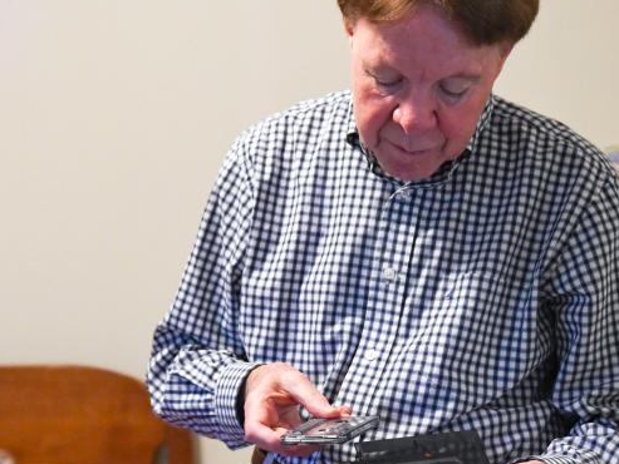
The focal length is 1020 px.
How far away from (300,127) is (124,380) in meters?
1.51

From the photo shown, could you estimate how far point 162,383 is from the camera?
1.22 metres

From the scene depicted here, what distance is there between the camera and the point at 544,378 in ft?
3.79

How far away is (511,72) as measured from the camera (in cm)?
270

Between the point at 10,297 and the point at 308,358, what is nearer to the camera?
the point at 308,358

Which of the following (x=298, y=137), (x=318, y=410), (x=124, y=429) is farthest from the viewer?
(x=124, y=429)

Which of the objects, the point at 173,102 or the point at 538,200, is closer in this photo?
the point at 538,200

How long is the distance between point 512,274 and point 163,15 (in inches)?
67.8

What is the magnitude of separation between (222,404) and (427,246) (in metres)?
0.28

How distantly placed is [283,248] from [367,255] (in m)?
0.10

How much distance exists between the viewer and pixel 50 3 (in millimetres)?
2582

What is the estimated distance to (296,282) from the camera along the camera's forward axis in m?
1.16

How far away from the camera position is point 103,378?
2570mm

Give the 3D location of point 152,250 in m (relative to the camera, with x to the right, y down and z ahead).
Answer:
(-0.41, 0.05, 2.63)

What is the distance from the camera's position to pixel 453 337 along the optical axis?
3.57ft

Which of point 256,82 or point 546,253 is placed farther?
point 256,82

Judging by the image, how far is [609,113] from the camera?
2.71 m

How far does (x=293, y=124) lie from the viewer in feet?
4.07

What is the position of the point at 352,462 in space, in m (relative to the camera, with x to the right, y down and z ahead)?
(0.04, 0.23, 1.03)

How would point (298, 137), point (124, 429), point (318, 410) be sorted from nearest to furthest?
point (318, 410) < point (298, 137) < point (124, 429)

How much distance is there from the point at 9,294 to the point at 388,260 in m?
1.70

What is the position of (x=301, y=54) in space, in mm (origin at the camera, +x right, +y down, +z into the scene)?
(-21, -455, 2642)

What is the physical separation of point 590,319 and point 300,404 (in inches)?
12.4
